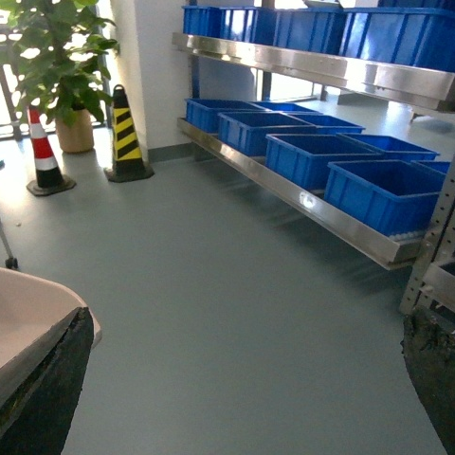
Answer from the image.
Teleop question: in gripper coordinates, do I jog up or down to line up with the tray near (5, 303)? down
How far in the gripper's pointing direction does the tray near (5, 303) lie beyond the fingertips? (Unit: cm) 13.4
